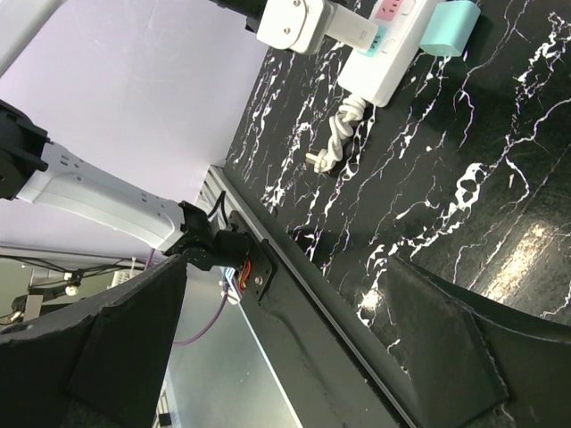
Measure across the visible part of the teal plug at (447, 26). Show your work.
Real span ≈ 4.1 cm
Opposite edges: (431, 19), (469, 36)
Apparent span = √((469 - 431)² + (36 - 19)²) = 42 px
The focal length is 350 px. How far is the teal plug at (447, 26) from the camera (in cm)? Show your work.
Depth = focal length × real span / apparent span = 350 × 4.1 / 42 = 34.2 cm
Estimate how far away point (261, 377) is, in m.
0.522
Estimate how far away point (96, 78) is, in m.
0.662
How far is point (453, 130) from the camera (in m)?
0.340
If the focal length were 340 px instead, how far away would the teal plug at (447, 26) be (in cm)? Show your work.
Depth = focal length × real span / apparent span = 340 × 4.1 / 42 = 33.2 cm
